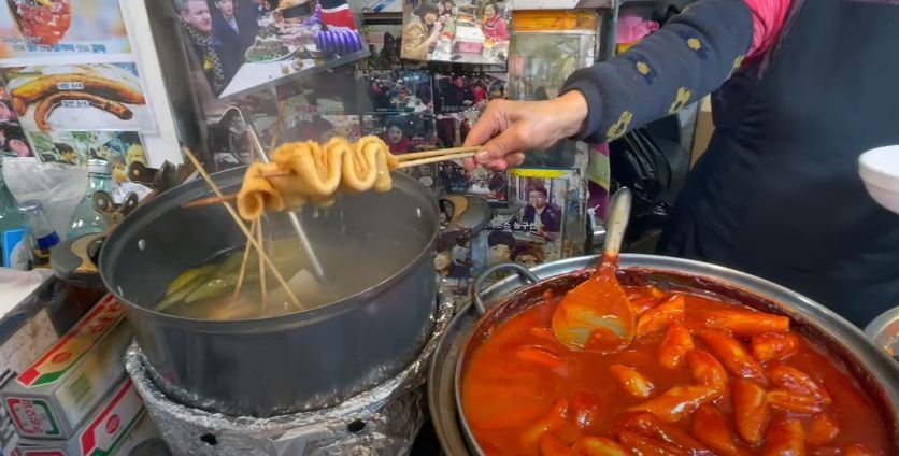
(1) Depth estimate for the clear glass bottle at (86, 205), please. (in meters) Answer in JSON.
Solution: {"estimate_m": 1.204}
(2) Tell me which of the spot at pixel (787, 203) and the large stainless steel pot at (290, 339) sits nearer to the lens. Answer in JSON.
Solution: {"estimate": "large stainless steel pot at (290, 339)"}
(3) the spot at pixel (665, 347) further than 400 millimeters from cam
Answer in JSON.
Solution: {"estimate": true}
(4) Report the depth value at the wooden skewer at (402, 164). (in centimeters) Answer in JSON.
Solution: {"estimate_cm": 95.5}
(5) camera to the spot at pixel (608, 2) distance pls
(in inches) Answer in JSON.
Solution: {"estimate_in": 44.5}
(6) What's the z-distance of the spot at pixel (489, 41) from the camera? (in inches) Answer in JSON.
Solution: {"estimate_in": 45.8}
